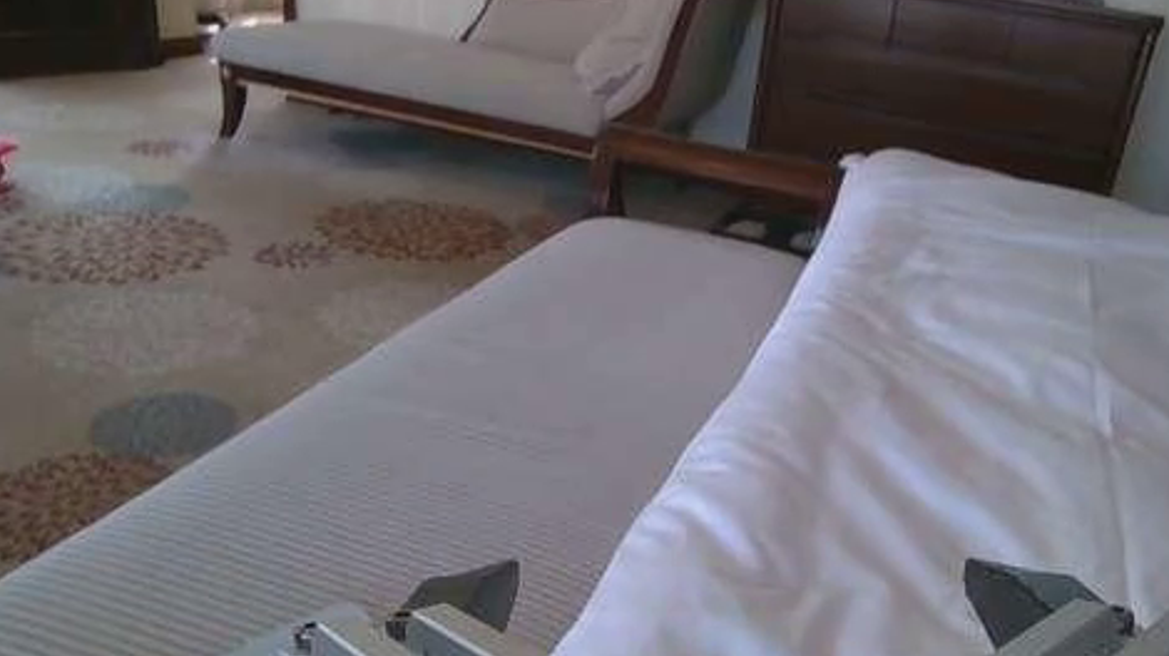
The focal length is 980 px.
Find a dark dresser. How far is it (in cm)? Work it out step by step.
Position in the image: (1016, 80)
Edge pixels: (765, 51), (1135, 103)
Span in the image = √((1135 - 765)² + (103 - 51)²) = 374 px
Physical span ≈ 111.5 cm
Distance from the camera = focal length × physical span / span in the image = 980 × 111.5 / 374 = 292.2 cm
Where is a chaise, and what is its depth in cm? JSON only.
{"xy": [555, 63], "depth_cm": 353.7}
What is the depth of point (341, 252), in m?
2.657
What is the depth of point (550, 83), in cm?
322.5
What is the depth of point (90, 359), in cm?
194.9
